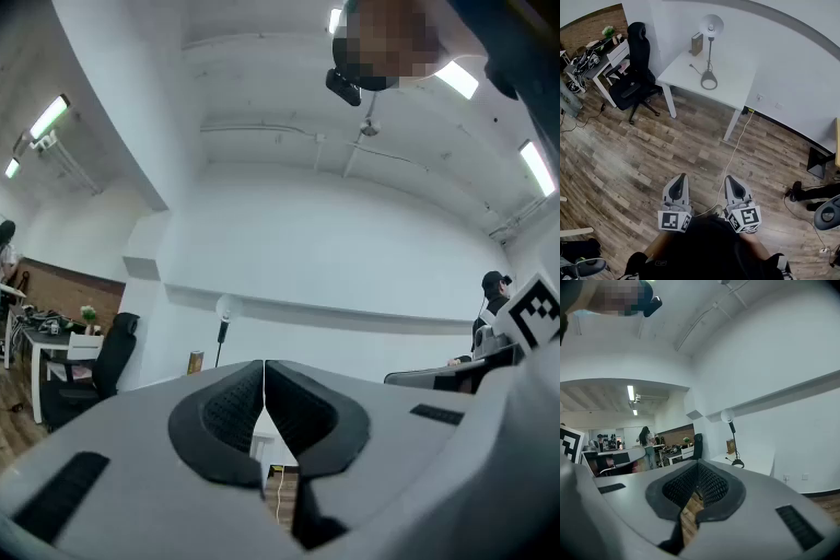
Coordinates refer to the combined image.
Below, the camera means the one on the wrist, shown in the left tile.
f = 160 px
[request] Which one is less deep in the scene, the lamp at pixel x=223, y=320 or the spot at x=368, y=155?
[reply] the lamp at pixel x=223, y=320
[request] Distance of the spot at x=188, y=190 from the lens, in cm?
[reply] 146.4 cm
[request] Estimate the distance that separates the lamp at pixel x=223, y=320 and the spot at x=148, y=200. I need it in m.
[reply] 1.289 m
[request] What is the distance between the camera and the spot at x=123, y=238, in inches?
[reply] 54.5 in
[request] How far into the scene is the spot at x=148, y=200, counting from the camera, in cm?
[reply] 111.1 cm
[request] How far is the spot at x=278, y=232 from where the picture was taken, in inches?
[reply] 56.3 in
